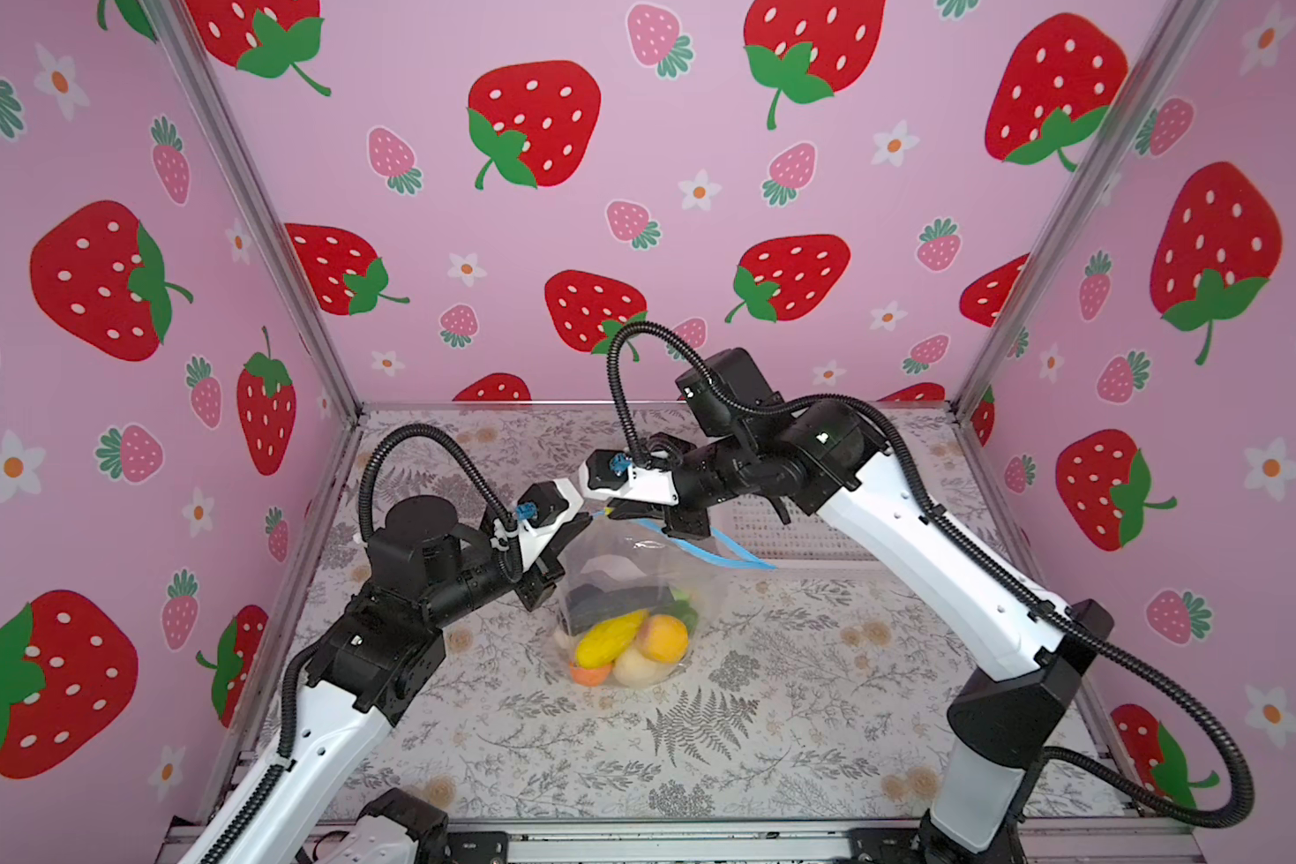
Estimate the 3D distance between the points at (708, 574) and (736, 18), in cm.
75.2
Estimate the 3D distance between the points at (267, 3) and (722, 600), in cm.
97.7
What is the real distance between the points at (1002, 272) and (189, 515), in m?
1.265
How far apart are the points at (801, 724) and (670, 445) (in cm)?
47.6
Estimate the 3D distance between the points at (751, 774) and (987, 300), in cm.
87.0
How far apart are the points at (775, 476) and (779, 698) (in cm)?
50.7
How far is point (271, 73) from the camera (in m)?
0.827
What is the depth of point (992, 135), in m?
0.894
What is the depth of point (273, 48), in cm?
80.7
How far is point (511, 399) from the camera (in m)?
1.277
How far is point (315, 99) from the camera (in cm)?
85.3
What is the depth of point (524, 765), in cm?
83.4
